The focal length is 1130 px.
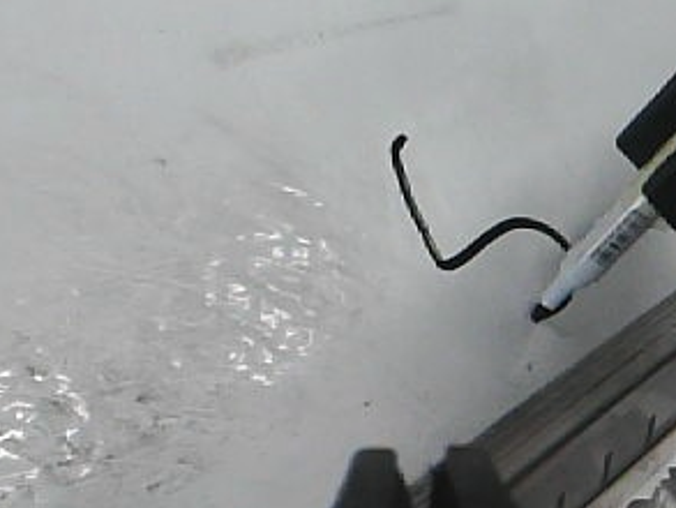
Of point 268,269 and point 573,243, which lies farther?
point 573,243

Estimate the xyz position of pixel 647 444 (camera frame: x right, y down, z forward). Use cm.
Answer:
(16.2, 10.0, 59.3)

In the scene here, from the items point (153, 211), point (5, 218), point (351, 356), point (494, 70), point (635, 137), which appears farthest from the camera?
point (494, 70)

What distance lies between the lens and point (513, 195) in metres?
0.416

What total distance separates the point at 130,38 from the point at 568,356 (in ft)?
0.627

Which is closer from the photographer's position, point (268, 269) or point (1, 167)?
point (1, 167)

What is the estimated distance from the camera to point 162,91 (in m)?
0.341

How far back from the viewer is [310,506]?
1.105 ft

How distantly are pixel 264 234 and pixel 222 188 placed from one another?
0.062 feet

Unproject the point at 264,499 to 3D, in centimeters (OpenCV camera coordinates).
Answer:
(-2.1, 6.9, 32.9)

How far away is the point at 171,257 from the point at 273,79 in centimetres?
7.2

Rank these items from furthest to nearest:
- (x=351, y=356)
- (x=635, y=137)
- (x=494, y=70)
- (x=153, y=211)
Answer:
1. (x=494, y=70)
2. (x=635, y=137)
3. (x=351, y=356)
4. (x=153, y=211)

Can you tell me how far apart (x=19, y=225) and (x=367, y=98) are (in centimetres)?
13.1

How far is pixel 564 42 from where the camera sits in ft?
1.488

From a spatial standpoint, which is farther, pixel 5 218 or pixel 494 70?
pixel 494 70

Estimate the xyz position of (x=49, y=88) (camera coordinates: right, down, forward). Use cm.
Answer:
(-8.0, -4.6, 32.1)

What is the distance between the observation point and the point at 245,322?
0.340 meters

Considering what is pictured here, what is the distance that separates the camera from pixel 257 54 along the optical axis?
0.365 metres

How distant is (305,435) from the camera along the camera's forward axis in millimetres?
342

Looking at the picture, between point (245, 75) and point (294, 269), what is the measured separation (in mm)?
63

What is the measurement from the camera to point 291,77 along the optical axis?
370mm

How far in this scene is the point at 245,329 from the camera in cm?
33.9

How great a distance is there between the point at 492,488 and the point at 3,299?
0.222 m
